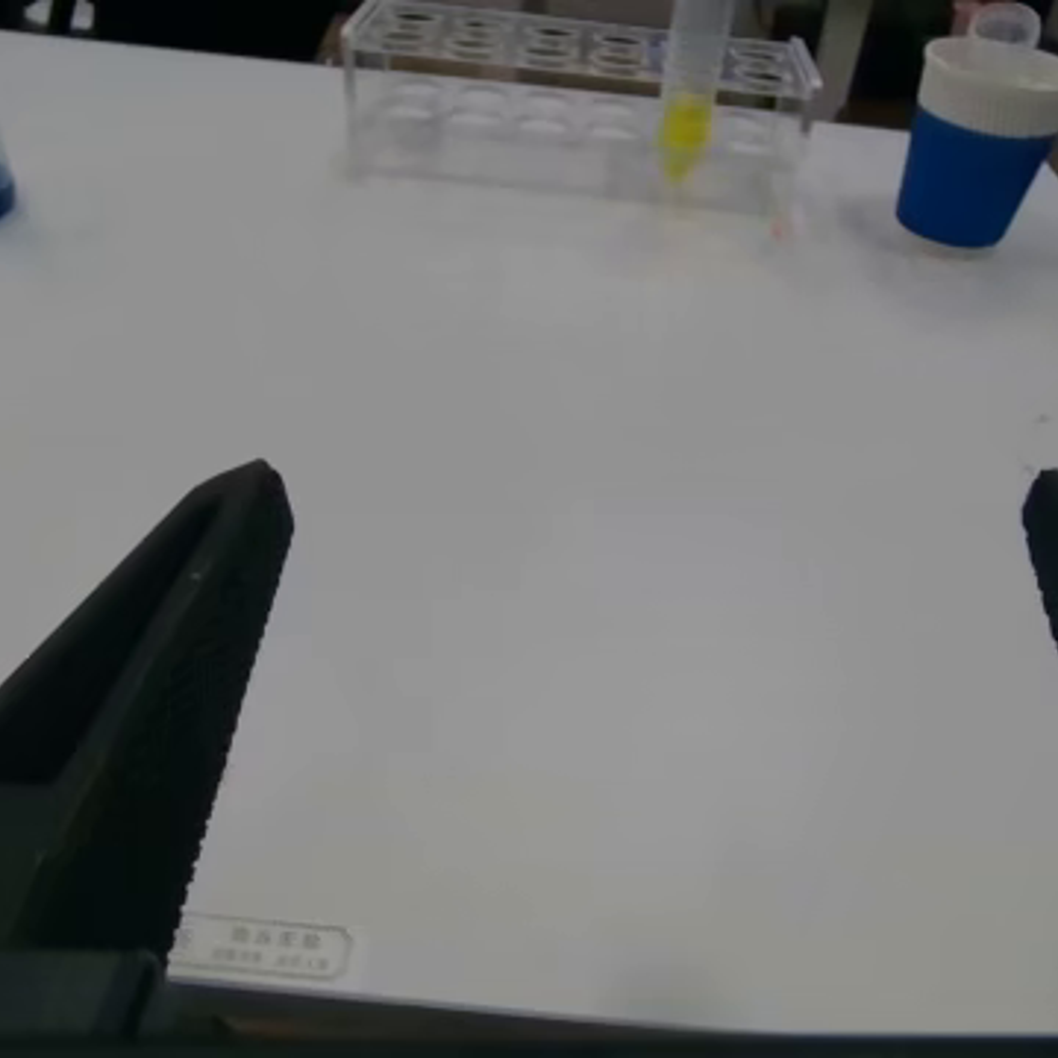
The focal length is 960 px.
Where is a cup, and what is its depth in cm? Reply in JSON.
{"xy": [1000, 89], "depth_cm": 44.1}
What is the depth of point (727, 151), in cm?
51.0
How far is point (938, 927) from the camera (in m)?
0.233
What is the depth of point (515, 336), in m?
0.411
